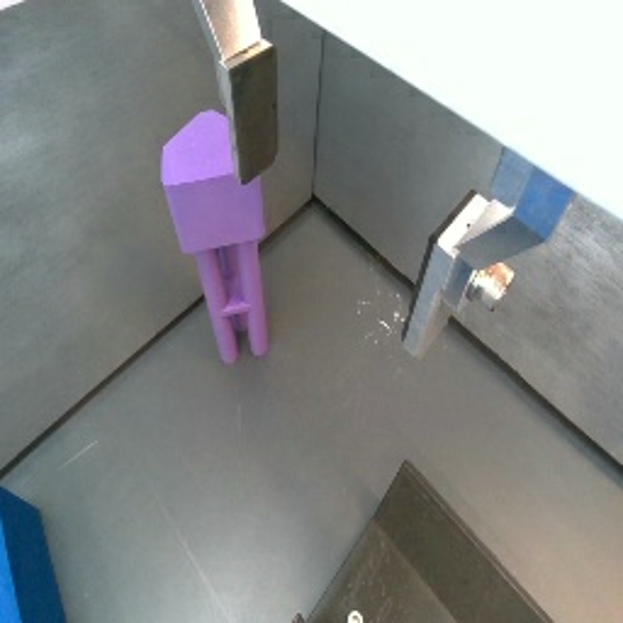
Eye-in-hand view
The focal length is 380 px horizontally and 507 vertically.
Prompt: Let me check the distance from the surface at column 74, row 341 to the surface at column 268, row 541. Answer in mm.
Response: Looks like 191 mm.

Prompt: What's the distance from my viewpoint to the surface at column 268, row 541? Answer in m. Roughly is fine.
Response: That's 0.26 m.

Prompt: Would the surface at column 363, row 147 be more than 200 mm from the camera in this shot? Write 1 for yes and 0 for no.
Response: 1

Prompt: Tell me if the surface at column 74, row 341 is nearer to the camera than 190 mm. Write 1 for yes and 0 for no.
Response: 0

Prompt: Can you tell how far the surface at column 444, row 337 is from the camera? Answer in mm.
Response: The depth is 337 mm.

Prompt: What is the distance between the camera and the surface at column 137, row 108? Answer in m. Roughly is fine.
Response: I'd estimate 0.32 m.

